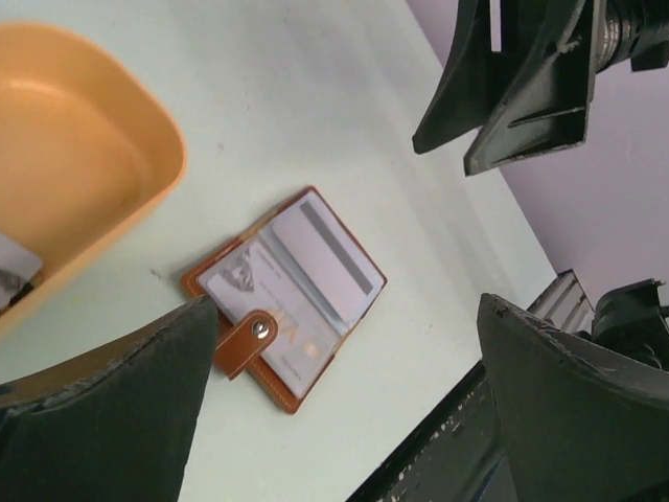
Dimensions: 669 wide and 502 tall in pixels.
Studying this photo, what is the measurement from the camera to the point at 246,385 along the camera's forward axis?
0.260 metres

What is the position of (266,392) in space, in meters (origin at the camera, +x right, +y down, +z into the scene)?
(-0.040, 0.084, 0.266)

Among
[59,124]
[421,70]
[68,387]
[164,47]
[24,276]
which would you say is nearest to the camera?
[68,387]

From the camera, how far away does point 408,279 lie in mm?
412

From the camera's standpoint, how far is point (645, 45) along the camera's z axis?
301 mm

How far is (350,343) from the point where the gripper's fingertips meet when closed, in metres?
0.187

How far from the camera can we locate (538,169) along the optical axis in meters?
0.742

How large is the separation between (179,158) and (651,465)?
0.236 meters

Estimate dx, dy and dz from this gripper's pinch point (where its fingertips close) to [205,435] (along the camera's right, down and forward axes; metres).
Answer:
(-0.071, 0.077, 0.084)

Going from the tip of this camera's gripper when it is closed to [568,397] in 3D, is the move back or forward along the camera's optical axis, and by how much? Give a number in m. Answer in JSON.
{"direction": "back", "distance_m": 0.065}

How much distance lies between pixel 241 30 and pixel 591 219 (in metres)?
0.602

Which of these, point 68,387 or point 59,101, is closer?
point 68,387

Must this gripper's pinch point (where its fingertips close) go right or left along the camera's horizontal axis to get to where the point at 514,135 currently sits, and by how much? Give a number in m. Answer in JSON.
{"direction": "right", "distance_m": 0.107}

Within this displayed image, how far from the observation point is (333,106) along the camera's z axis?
0.454 metres

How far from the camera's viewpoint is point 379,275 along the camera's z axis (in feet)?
1.201

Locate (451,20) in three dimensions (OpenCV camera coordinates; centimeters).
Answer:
(20.2, -40.0, 77.0)

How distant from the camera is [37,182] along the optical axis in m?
0.228

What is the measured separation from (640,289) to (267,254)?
1.186 ft

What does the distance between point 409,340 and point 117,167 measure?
0.252 m

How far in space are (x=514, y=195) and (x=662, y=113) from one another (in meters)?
0.238

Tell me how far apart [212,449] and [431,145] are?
23.9 centimetres

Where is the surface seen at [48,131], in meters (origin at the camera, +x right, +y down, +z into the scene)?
(-0.152, -0.064, 0.243)

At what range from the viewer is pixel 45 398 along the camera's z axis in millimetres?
70

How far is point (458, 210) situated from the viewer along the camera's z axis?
543 mm

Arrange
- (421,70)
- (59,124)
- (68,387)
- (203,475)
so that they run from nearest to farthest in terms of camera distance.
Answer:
(68,387) < (203,475) < (59,124) < (421,70)

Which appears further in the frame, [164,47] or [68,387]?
[164,47]

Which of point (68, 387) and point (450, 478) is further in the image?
point (450, 478)
